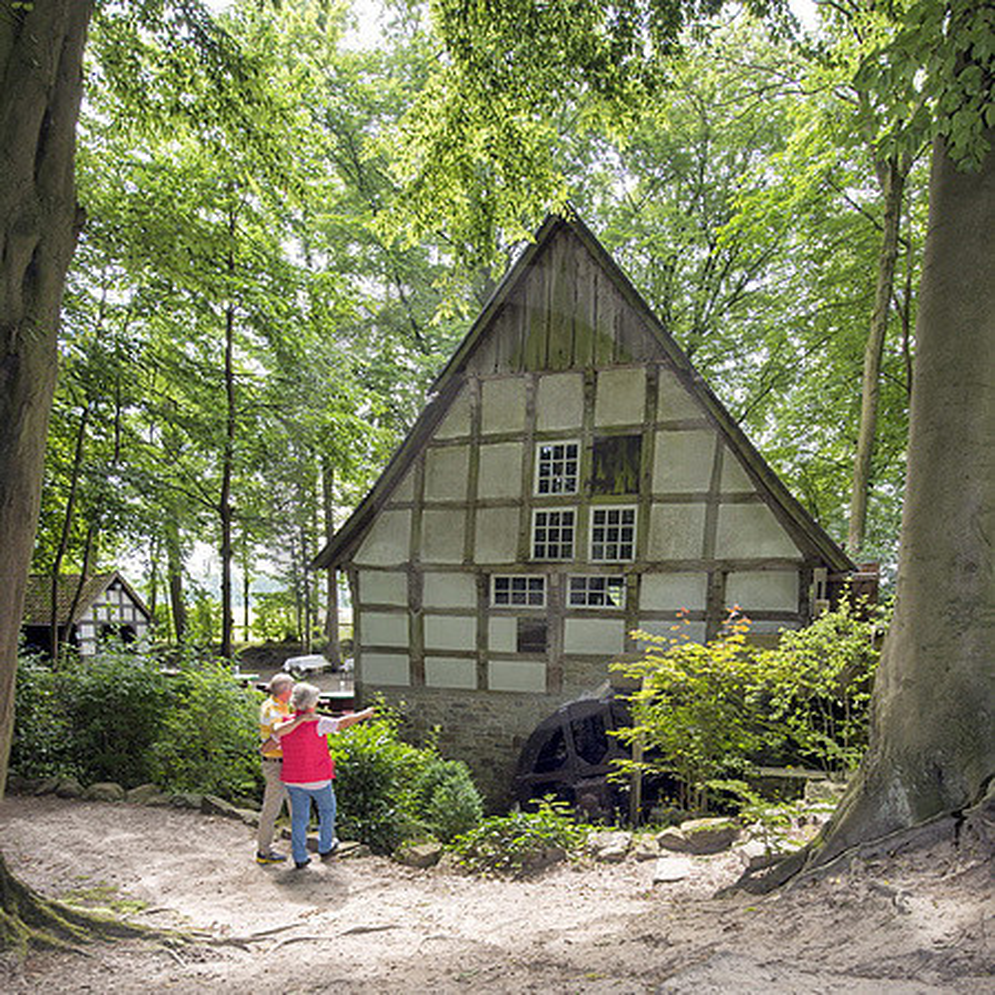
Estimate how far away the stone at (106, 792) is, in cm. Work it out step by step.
Edges: (84, 791), (124, 793)
Physical size ≈ 39.5 cm
Size in pixels = √((124 − 84)² + (793 − 791)²) = 40 px
Focal length ≈ 740 px
Depth = focal length × physical size / size in pixels = 740 × 39.5 / 40 = 730.8 cm
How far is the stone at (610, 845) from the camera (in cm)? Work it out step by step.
Edges: (589, 845), (632, 845)
Physical size ≈ 36.3 cm
Size in pixels = 632 − 589 = 43 px
Depth = focal length × physical size / size in pixels = 740 × 36.3 / 43 = 624.7 cm
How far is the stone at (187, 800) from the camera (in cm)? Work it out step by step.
Edges: (171, 799), (202, 803)
Physical size ≈ 30.3 cm
Size in pixels = √((202 − 171)² + (803 − 799)²) = 31 px
Depth = focal length × physical size / size in pixels = 740 × 30.3 / 31 = 723.3 cm
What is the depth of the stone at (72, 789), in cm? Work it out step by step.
Edges: (54, 787), (86, 791)
Physical size ≈ 31.5 cm
Size in pixels = √((86 − 54)² + (791 − 787)²) = 32 px
Depth = focal length × physical size / size in pixels = 740 × 31.5 / 32 = 728.4 cm
